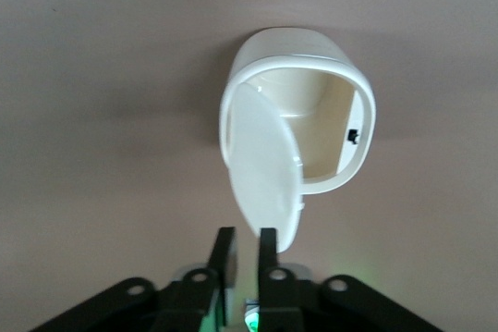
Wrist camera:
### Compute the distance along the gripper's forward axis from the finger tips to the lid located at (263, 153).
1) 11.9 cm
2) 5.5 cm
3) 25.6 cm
1) 11.9 cm

